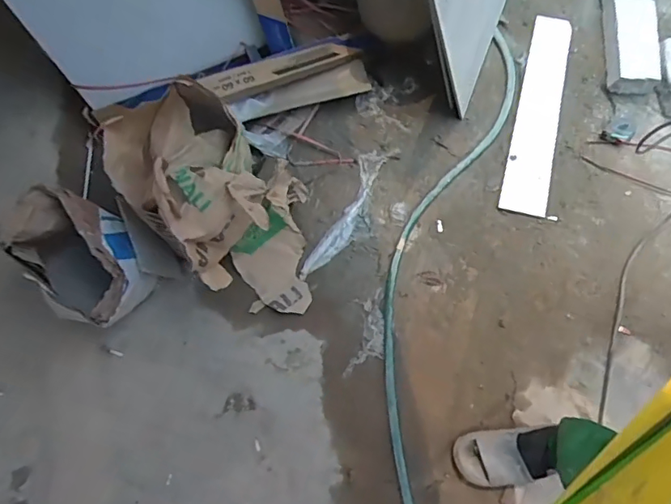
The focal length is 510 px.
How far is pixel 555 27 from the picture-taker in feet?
4.785

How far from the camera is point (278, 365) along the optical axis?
4.264 feet

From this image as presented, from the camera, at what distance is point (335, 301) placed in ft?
4.357

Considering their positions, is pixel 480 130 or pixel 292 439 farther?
pixel 480 130

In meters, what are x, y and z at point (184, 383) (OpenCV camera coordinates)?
(-0.396, 0.346, 1.334)

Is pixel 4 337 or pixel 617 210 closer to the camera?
pixel 617 210

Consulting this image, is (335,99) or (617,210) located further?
(335,99)

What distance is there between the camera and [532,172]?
1.385 m

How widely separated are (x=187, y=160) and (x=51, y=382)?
759 millimetres

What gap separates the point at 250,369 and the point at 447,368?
0.495 metres

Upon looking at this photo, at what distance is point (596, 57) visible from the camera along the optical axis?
143.0 centimetres

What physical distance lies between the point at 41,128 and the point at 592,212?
1.645 m

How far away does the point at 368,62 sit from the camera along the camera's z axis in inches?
57.63

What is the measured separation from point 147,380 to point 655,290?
133.6 cm

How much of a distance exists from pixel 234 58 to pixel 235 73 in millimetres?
80

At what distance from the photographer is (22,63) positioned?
1488 mm

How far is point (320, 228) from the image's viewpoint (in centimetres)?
138.9

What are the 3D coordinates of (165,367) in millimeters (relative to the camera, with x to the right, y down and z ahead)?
(-454, 308, 1355)

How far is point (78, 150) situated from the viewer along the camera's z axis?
1527 millimetres

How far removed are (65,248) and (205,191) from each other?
0.495 meters

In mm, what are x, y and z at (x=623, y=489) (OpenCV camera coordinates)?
(178, 147, 314)
